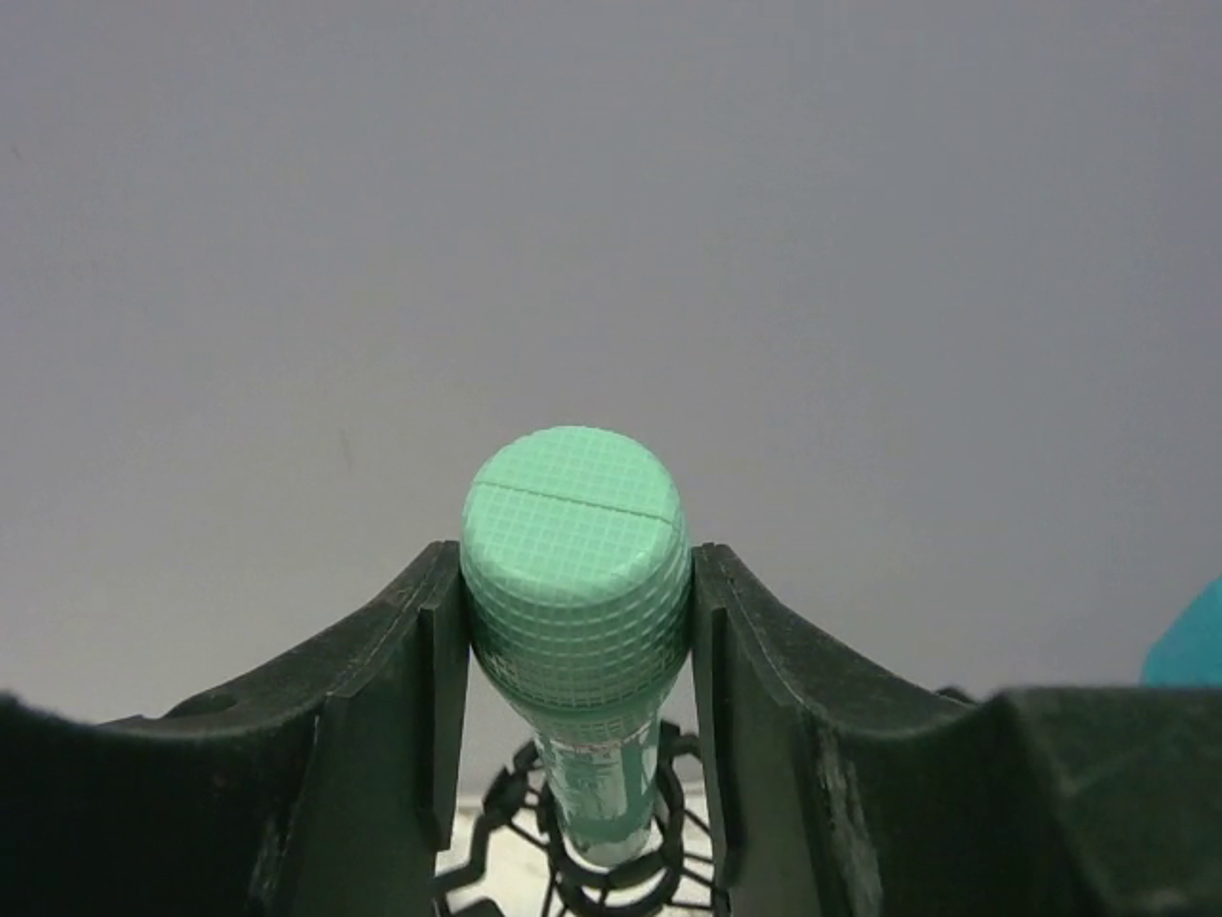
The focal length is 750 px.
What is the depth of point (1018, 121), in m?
0.268
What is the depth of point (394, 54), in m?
0.238
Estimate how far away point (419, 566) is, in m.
0.127
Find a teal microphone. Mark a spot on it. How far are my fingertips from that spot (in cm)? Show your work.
Where the fingertips would meet: pixel (585, 561), depth: about 14.9 cm
Teal microphone: pixel (575, 554), depth: about 11.6 cm
Forward = object depth - fingertip depth = 11.6 - 14.9 = -3.3 cm
Right of the fingertips: about 0.0 cm
Down from the fingertips: about -0.5 cm
Total distance = sqrt(forward^2 + right^2 + down^2) = sqrt((-3.3)^2 + 0.0^2 + (-0.5)^2) = 3.3 cm
